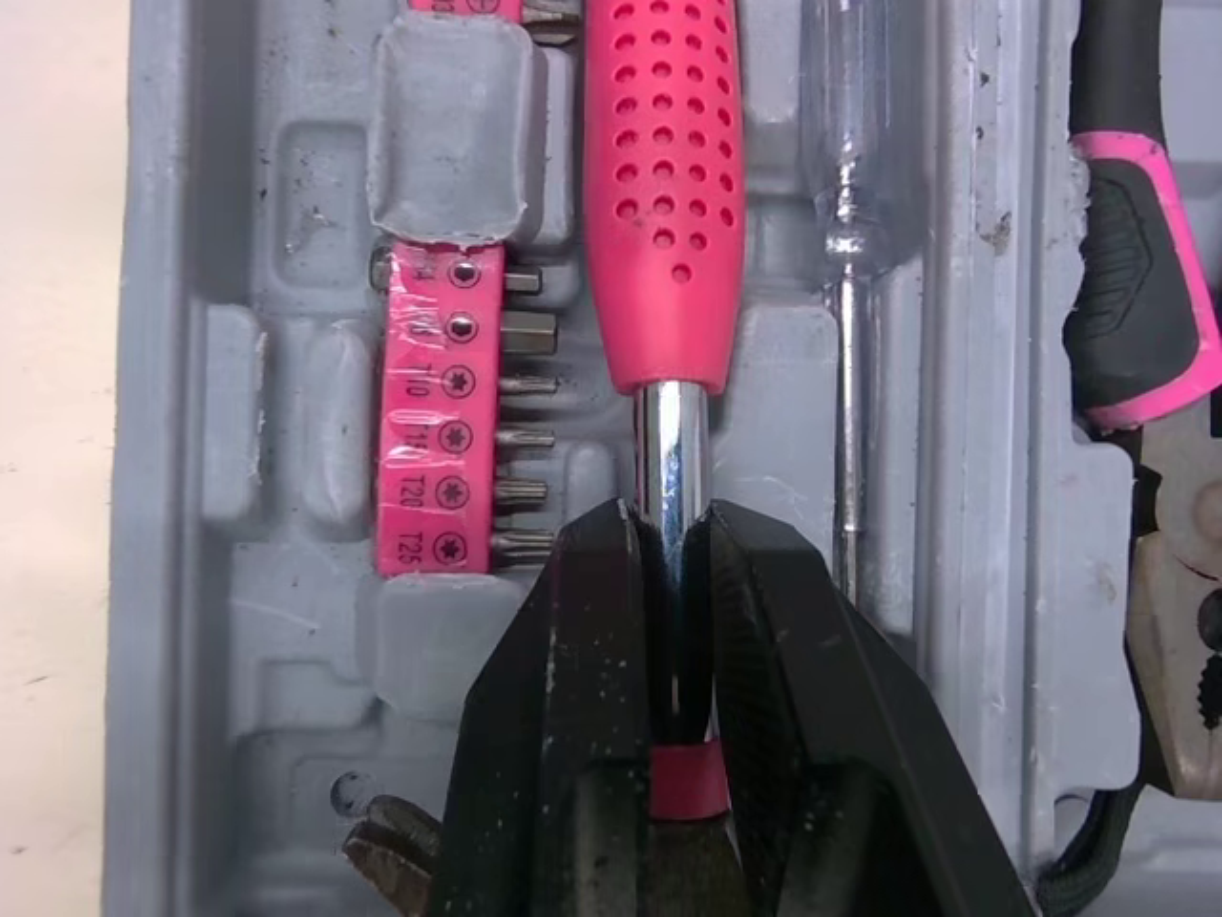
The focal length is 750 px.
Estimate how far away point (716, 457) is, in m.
0.11
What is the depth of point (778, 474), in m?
0.11
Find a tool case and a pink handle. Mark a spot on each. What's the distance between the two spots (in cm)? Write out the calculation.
Tool case: at (291, 682), depth ~ 11.0 cm
Pink handle: at (663, 109), depth ~ 9.6 cm
Offset across the image ~ 9.5 cm
Depth offset = 11.0 - 9.6 = 1.4 cm
Total distance = sqrt(offset across the image**2 + depth offset**2) = sqrt(9.5**2 + 1.4**2) = 9.6 cm
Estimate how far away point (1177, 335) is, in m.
0.11
